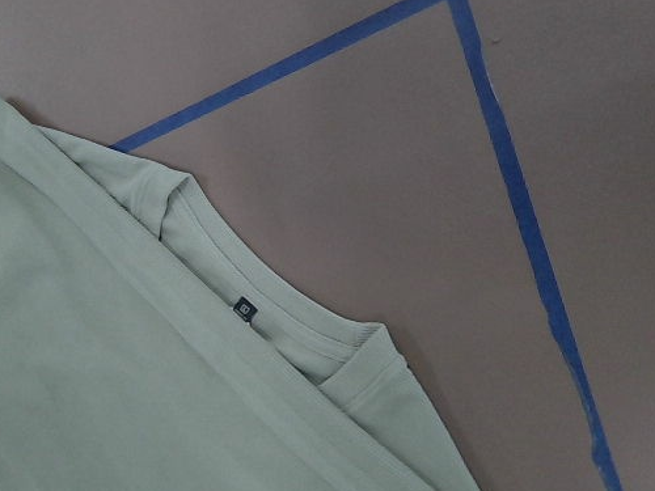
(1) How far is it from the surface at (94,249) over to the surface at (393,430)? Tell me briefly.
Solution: The distance is about 10 inches.
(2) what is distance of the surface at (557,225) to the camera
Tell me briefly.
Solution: Approximately 12 inches.
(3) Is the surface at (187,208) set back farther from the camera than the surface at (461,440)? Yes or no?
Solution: Yes
